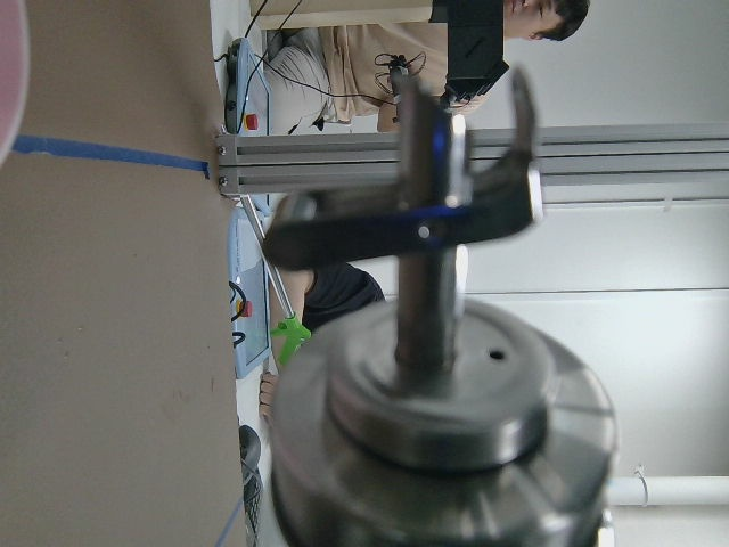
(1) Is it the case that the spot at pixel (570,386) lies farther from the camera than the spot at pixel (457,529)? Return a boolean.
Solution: True
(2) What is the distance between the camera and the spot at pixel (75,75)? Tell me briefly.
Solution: It's roughly 12.9 inches from the lens.
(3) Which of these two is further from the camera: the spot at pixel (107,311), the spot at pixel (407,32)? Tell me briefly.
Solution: Looks like the spot at pixel (407,32).
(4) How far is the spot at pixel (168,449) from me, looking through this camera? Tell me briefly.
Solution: I'd estimate 17.5 inches.
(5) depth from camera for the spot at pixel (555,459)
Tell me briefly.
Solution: That's 5.1 inches.
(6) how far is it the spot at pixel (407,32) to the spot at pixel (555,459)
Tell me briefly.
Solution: I'd say 62.3 inches.
